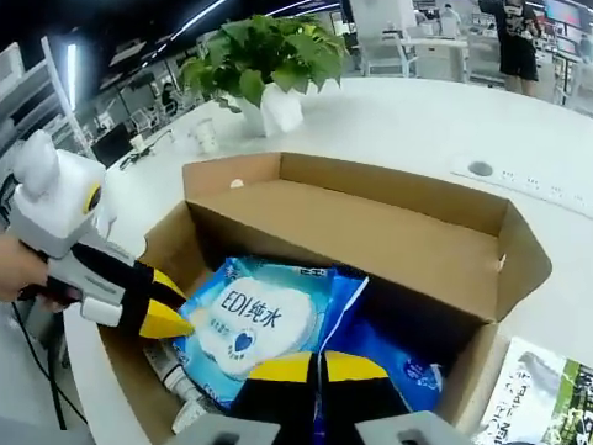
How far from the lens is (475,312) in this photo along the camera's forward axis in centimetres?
9.6

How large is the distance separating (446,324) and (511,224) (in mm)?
117

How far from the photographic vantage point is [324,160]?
31.6 centimetres

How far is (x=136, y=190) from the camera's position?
0.657 meters

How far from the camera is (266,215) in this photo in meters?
0.220

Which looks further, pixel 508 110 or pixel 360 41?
pixel 360 41

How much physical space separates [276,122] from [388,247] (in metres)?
0.492

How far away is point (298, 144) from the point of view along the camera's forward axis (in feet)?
1.685

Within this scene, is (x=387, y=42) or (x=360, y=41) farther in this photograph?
(x=360, y=41)

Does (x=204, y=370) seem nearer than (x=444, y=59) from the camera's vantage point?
Yes

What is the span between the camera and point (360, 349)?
135mm

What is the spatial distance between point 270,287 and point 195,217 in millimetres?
146

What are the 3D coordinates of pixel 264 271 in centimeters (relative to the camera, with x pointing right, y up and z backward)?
(-2.4, -3.7, -19.1)

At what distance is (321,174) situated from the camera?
324 millimetres

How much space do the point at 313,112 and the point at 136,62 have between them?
22.069 ft

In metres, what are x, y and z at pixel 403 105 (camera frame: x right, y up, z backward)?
(0.259, 0.296, -0.559)

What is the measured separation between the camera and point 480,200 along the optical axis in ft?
0.666
